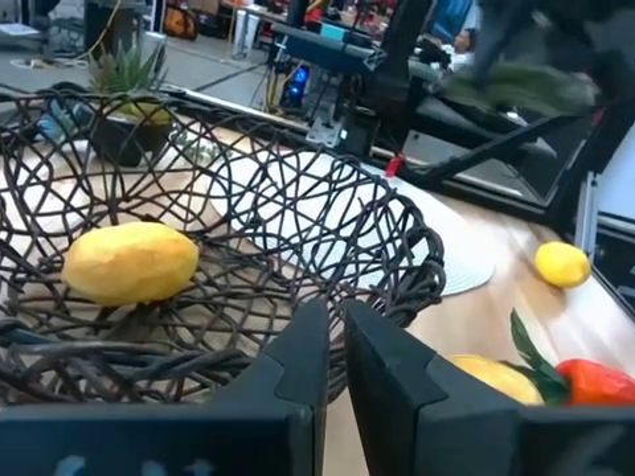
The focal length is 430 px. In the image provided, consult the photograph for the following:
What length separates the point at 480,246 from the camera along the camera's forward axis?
1.759 ft

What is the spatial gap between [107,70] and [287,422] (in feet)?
1.761

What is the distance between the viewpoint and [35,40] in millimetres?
3157

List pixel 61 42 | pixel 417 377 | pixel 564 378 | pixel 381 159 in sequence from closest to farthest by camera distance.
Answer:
pixel 417 377 → pixel 564 378 → pixel 381 159 → pixel 61 42

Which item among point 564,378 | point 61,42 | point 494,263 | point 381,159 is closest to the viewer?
point 564,378

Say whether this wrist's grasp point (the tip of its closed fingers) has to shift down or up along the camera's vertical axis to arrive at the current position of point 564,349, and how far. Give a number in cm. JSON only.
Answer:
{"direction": "down", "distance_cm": 7.9}

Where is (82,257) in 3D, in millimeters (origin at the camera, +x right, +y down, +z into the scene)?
(-138, 11, 244)

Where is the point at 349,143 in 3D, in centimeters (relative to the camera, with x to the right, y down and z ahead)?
(5.2, -15.3, 70.1)

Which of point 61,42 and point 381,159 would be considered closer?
point 381,159

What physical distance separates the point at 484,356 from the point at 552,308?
150 millimetres

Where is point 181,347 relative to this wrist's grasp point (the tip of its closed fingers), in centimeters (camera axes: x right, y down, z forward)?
(-9.0, 4.8, 15.3)

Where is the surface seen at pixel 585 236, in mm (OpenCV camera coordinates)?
(376, -3, 615)

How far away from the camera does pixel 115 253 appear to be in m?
0.249

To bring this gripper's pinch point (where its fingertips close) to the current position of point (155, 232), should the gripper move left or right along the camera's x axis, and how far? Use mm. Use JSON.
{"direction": "left", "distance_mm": 109}

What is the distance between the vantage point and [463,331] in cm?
36.6

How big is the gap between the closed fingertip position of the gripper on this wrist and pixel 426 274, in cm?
12.4

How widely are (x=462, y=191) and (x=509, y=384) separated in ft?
1.614

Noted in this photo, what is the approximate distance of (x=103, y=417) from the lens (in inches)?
1.32

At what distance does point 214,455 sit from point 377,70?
0.680 m

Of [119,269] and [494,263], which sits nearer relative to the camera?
[119,269]

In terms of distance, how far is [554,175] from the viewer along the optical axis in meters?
0.707

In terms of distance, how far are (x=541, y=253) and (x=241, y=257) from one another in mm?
368

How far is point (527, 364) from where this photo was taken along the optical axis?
0.352 metres

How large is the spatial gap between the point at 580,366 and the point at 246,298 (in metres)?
0.257

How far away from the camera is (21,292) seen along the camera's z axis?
265 millimetres

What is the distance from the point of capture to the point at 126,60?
0.482 meters
